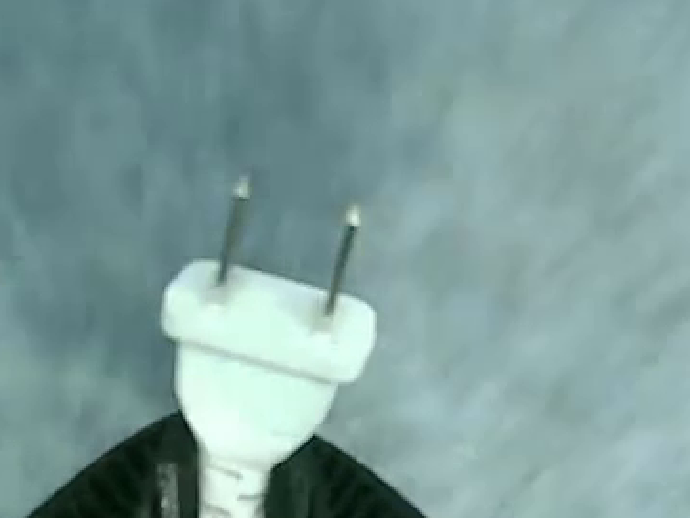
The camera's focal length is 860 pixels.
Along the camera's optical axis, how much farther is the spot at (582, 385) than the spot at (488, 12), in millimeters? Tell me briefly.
The spot at (582, 385) is 27 millimetres farther back.

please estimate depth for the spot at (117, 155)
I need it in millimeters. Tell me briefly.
About 105 millimetres from the camera.

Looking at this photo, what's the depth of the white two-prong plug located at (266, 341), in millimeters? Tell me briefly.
Somewhere near 96 millimetres.

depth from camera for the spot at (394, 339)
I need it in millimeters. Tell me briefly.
Depth: 119 millimetres.

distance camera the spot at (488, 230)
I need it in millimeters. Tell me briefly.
110 millimetres or so.

